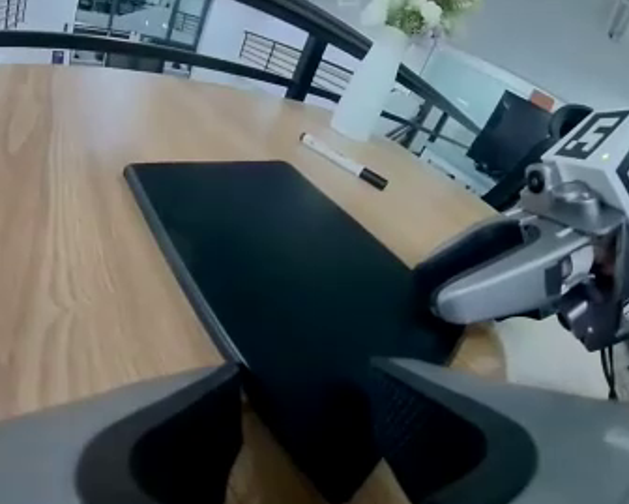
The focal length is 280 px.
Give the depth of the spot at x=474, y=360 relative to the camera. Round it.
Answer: roughly 18 cm
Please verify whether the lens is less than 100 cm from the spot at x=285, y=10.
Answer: yes
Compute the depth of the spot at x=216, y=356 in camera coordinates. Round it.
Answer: roughly 12 cm
